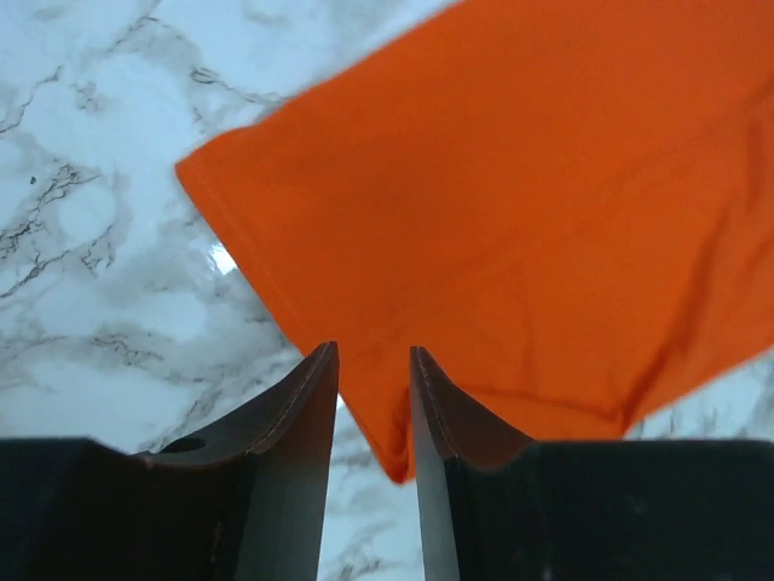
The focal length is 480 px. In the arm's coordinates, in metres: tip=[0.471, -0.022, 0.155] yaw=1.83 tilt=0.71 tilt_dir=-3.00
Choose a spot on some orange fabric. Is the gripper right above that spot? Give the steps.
Orange fabric: pixel (527, 194)
Spot straight below the gripper: (357, 289)
Gap right in the picture ≈ 0.102 m
Gap up in the picture ≈ 0.056 m
Picture right, in the arm's axes = (cos(yaw), sin(yaw)) = (cos(1.83), sin(1.83)) = (-0.256, 0.967)
Picture up, in the arm's axes = (-sin(yaw), cos(yaw)) = (-0.967, -0.256)
Move = gap right × picture right + gap up × picture up = 0.102 × (-0.256, 0.967) + 0.056 × (-0.967, -0.256) = (-0.080, 0.084) m
Target = tip + move = (0.471, -0.022) + (-0.080, 0.084) = (0.391, 0.062) m
Length of the move = √((-0.080)² + 0.084²) = 0.116 m
Lined up (within 0.02 m)? 0.116 ≥ 0.02, so no
